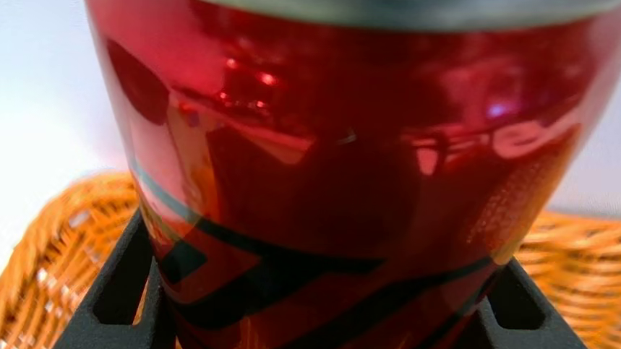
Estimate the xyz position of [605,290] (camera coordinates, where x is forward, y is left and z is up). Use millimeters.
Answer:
(169, -100, -40)

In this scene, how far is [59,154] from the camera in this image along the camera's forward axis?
19.3cm

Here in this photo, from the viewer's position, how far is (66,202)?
6.98 inches

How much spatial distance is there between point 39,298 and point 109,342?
11.4 centimetres

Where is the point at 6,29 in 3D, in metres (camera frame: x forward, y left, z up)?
(0.145, 0.099, 0.048)

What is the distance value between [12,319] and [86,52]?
0.099 m

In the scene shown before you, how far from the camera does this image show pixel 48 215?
174 millimetres

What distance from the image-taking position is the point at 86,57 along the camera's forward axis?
5.95 inches

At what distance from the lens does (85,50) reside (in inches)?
5.89

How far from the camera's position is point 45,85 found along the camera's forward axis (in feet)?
0.532

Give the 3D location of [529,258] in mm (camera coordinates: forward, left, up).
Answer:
(165, -73, -28)

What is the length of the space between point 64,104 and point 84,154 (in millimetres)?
30

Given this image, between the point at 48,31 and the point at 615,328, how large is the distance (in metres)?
0.220

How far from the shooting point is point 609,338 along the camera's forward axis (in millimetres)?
179

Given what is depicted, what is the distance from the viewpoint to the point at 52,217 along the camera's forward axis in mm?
174

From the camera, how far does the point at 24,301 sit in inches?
6.25
